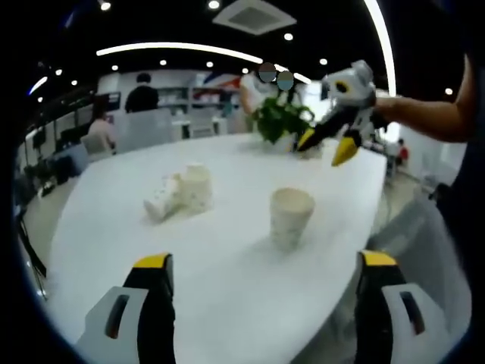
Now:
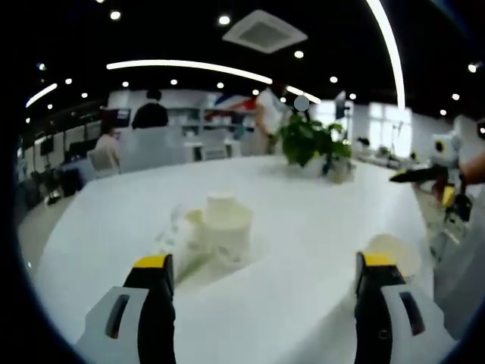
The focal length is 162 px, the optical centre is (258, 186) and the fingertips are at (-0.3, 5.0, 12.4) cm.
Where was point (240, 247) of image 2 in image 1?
[204, 194]
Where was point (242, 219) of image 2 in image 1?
[206, 176]
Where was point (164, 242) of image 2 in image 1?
[158, 192]
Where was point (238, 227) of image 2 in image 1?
[202, 180]
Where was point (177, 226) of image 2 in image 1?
[166, 182]
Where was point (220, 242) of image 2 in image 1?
[191, 191]
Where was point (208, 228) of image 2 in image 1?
[185, 182]
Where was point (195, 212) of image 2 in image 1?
[177, 174]
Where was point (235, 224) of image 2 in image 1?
[201, 179]
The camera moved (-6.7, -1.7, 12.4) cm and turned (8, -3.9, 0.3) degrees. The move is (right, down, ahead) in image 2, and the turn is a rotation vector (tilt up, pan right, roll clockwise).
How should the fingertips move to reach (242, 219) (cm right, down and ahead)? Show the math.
In image 1: (206, 176)
Lens distortion: too large to triangulate
Estimated depth ≈ 21.4 cm
Right of the camera = (x - centre x) × depth / focal length = (242 - 258) × 21.4 / 162 = -2.1 cm
Down from the camera = (y - centre y) × depth / focal length = (219 - 186) × 21.4 / 162 = 4.4 cm
Offset = (right, down, depth) - fingertips = (-2.1, 4.4, 21.4) - (-0.3, 5.0, 12.4) = (-1.8, -0.6, 9.0) cm
Between the fingers? no
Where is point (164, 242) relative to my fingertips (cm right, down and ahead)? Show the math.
In image 1: (158, 192)
Lens distortion: too large to triangulate
Estimated depth ≈ 17.6 cm
Right of the camera ≈ -12.4 cm
Down from the camera ≈ 7.3 cm
Offset = (right, down, depth) - fingertips = (-12.4, 7.3, 17.6) - (-0.3, 5.0, 12.4) = (-12.1, 2.3, 5.2) cm
Between the fingers? no
